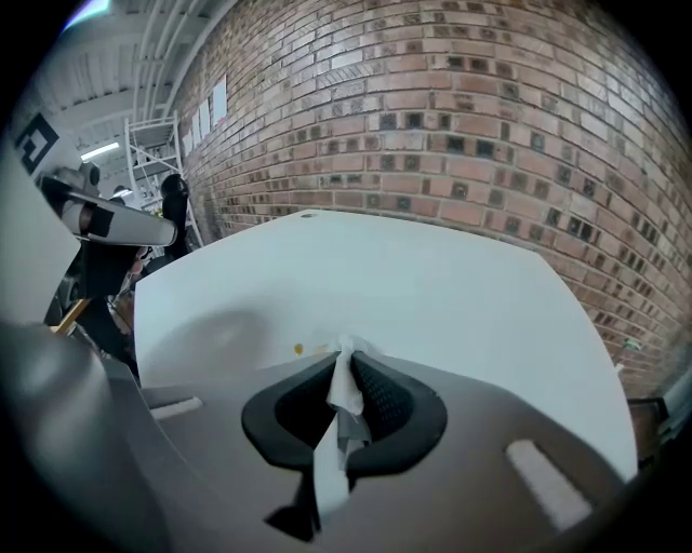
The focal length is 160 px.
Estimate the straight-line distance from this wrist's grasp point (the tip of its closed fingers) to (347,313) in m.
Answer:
0.058

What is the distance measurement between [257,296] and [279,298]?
3.1 cm

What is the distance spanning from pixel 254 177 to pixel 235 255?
67.7 cm

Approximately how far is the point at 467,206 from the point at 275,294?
49.5cm

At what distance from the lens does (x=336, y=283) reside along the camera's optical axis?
0.676 ft

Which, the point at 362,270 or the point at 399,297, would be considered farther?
the point at 362,270

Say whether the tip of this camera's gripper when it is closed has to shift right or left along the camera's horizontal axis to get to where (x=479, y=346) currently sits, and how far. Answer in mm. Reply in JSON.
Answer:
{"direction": "right", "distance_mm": 128}

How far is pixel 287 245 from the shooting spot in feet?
1.031

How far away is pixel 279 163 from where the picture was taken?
0.594 metres

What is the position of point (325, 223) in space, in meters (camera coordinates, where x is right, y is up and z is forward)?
(-0.064, 0.140, 0.442)

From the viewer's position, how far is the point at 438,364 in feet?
0.367

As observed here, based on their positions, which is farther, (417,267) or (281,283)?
(417,267)

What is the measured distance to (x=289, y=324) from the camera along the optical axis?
0.150 meters

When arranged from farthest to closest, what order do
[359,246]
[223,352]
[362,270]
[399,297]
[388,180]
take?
[388,180] → [359,246] → [362,270] → [399,297] → [223,352]

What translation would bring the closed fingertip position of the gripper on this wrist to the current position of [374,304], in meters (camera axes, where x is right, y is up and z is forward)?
(0.035, 0.019, 0.068)

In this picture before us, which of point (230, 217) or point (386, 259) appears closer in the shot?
point (386, 259)

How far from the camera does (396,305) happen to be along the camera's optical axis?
171 mm

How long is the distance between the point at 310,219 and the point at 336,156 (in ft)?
0.784

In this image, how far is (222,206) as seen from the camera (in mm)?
1016

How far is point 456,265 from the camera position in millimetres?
242

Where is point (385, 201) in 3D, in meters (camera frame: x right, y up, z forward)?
(0.115, 0.224, 0.479)

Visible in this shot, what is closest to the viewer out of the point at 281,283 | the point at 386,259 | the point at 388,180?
the point at 281,283

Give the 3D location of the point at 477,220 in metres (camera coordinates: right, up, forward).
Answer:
(0.354, 0.144, 0.370)

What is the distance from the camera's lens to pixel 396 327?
0.146 meters

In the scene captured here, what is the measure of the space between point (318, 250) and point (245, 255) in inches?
5.65

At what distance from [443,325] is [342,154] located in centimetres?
55.5

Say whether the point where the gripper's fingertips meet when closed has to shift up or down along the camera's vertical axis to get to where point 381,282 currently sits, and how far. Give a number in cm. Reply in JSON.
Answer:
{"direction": "up", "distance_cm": 4.1}
